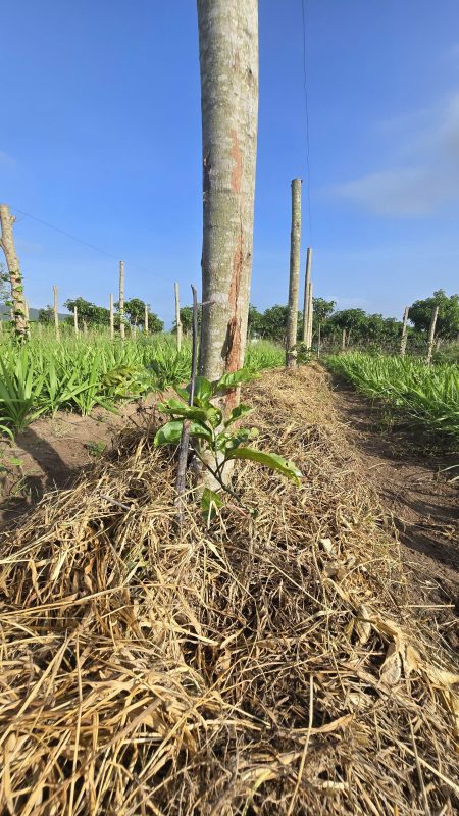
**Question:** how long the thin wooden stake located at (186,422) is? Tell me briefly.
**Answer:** About 53.0 cm.

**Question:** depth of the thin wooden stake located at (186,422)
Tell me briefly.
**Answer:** Close to 92.6 cm.

